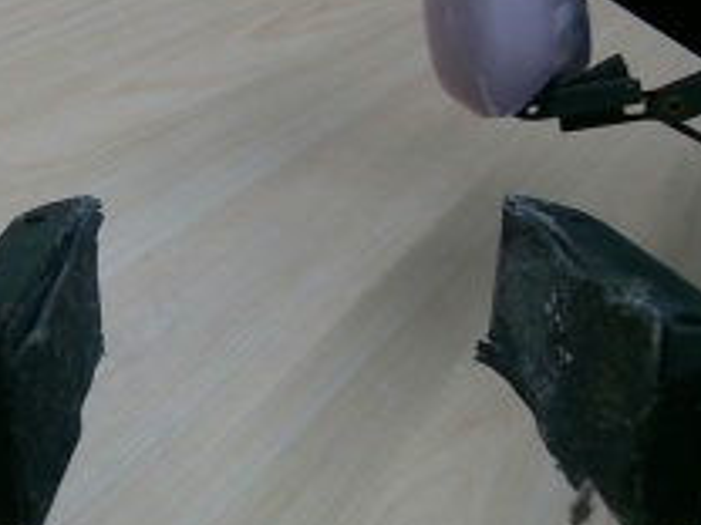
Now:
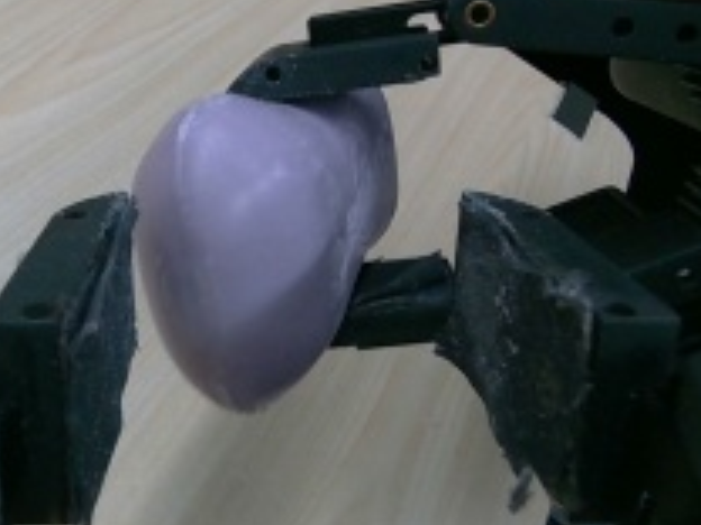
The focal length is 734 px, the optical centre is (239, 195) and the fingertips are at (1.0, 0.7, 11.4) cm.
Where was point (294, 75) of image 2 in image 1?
out of view
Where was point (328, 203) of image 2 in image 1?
[550, 1]
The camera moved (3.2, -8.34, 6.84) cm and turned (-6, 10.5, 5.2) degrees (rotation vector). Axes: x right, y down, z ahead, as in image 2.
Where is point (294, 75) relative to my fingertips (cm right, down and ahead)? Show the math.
Same point in image 1: out of view, so can't triangulate
Depth: about 13.5 cm
Right of the camera = (x - centre x) * depth / focal length = (294 - 239) * 13.5 / 734 = 1.0 cm
Down from the camera = (y - centre y) * depth / focal length = (75 - 195) * 13.5 / 734 = -2.2 cm
From the fingertips = (right, down, depth) - fingertips = (1.0, -2.2, 13.5) - (1.0, 0.7, 11.4) = (0.0, -2.9, 2.1) cm
Would the fingertips close on that exact spot? no
